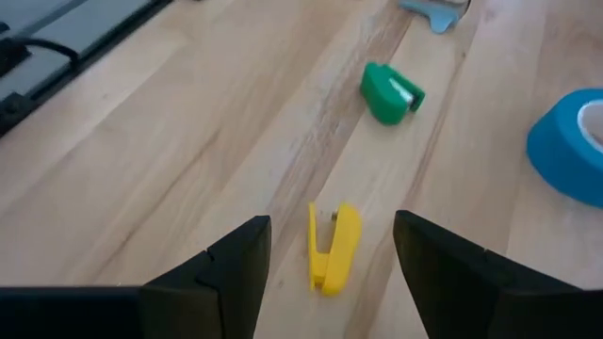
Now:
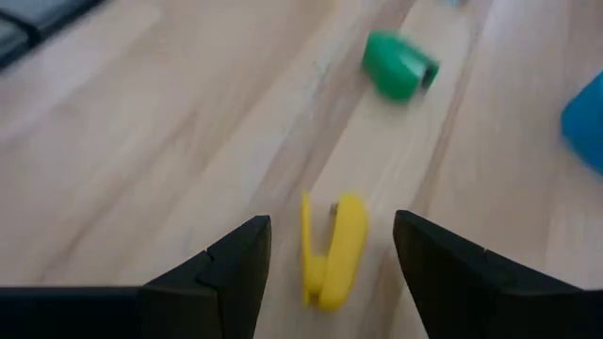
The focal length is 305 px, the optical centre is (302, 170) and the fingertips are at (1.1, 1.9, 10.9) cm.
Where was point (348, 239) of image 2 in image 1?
[345, 240]
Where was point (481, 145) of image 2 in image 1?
[459, 162]
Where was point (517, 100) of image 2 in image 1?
[491, 122]
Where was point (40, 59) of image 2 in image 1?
[81, 81]
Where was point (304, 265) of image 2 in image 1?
[310, 260]
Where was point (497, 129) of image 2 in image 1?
[473, 146]
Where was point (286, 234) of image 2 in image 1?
[295, 236]
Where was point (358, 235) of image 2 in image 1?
[353, 236]
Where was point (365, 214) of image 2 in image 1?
[359, 219]
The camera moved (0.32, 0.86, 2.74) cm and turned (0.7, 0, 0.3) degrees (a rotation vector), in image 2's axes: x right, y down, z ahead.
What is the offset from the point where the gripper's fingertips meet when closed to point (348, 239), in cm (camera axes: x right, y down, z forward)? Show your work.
Match in image 1: (345, 240)
Lens distortion: small
With the camera's turn undone = (345, 240) rotated by (-0.7, 0, -0.3) degrees = (346, 244)
Disparity in y = 244 - 239 = 5 px, too small to triangulate
Depth: about 10.4 cm
Right of the camera = (x - centre x) * depth / focal length = (348 - 302) * 10.4 / 305 = 1.6 cm
Down from the camera = (y - centre y) * depth / focal length = (239 - 170) * 10.4 / 305 = 2.4 cm
From the fingertips = (right, down, depth) - fingertips = (1.6, 2.4, 10.4) - (1.1, 1.9, 10.9) = (0.5, 0.5, -0.5) cm
Is that point where the fingertips would close? yes
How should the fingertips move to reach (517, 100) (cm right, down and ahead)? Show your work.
Match in image 1: (491, 122)
Lens distortion: small
With the camera's turn undone = (491, 122) rotated by (-0.7, 0, -0.3) degrees = (490, 125)
Disparity in x = 490 - 517 = -27 px
Pixels from centre = 490 - 302 = 188 px
Depth = (focal length * move right - pixels from centre * move ahead) / disparity = (305 * 0.32 - 188 * 2.74) / (-27) = (97.6 - 515.12) / (-27) = -417.52 / (-27) = 15.5 cm
Right of the camera: about 11.1 cm
Down from the camera: about -3.6 cm
From the fingertips = (right, down, depth) - fingertips = (11.1, -3.6, 15.5) - (1.1, 1.9, 10.9) = (10.0, -5.5, 4.6) cm
Is that point where the fingertips would close? no
